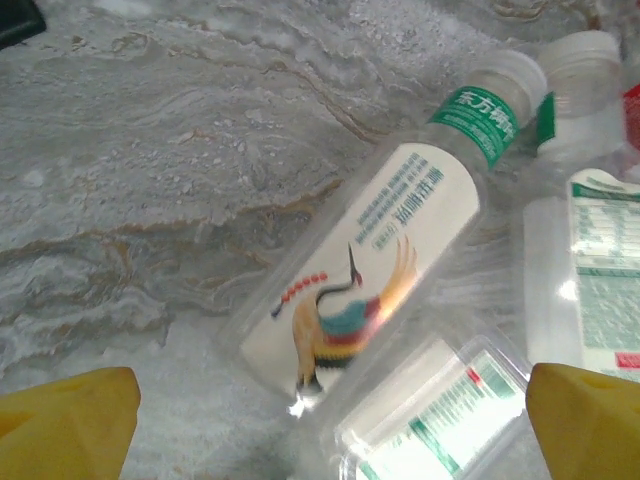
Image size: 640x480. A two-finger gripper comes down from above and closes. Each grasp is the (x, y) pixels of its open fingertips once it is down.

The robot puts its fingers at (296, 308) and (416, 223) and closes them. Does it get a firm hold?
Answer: No

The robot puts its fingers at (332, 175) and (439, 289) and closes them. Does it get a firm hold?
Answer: Yes

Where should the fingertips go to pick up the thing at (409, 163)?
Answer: [[342, 159], [466, 261]]

